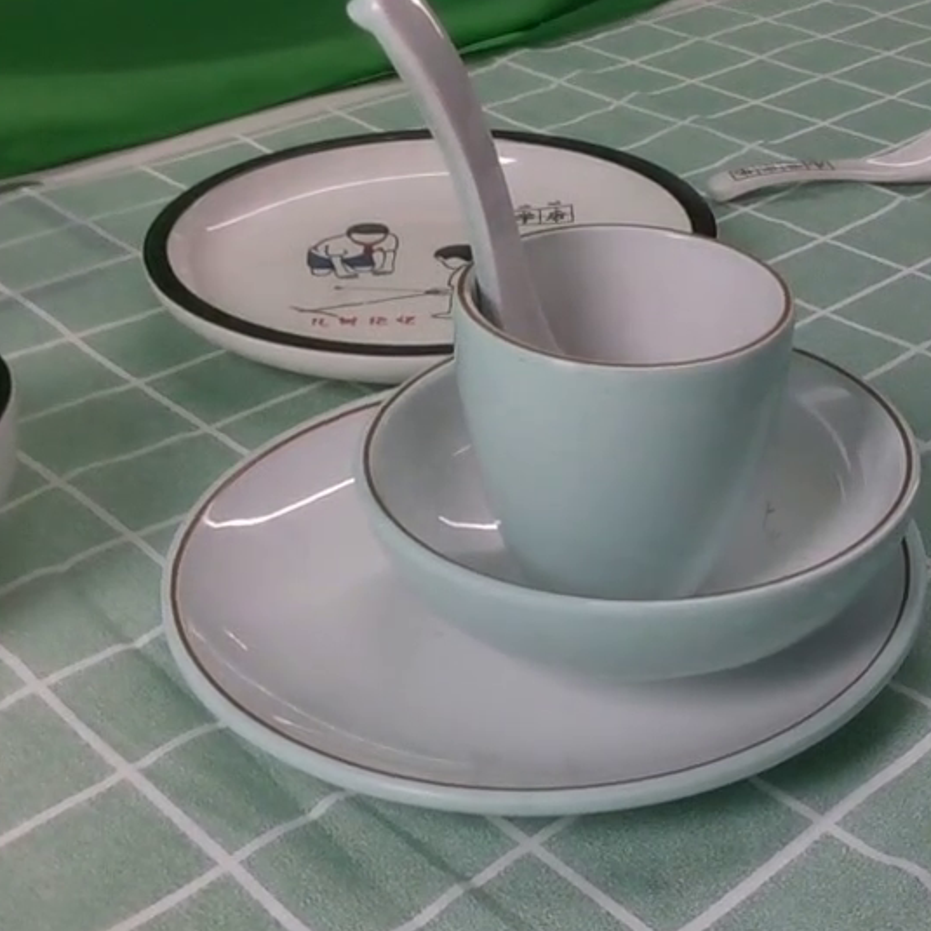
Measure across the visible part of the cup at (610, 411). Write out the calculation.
Real size ≈ 6.8 cm
Edges: (463, 411), (780, 411)
Size in pixels = 780 - 463 = 317 px
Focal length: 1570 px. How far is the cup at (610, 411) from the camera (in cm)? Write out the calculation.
Depth = focal length * real size / size in pixels = 1570 * 6.8 / 317 = 33.7 cm
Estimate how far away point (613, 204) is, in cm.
57.9
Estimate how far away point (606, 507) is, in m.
0.334
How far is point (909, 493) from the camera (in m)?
0.344
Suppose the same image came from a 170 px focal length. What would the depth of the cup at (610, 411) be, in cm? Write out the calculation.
Depth = focal length * real size / size in pixels = 170 * 6.8 / 317 = 3.6 cm
